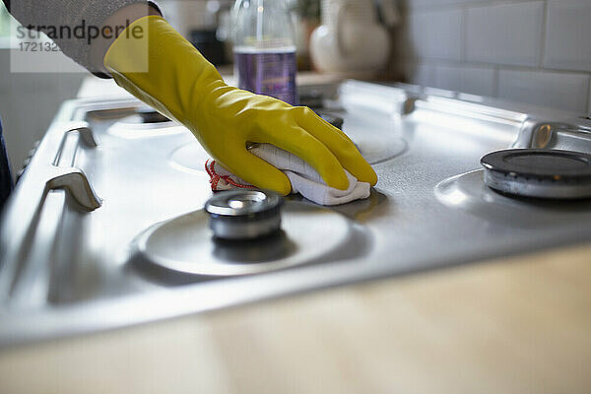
How long is the burner cap @ [244, 214], as best you can tell?

49 millimetres

Depth reading at the white cleaning cloth @ [295, 175]?

728 millimetres

Distance from camera: which is greater, the yellow rubber glove @ [229, 110] or the burner cap @ [244, 214]?

the yellow rubber glove

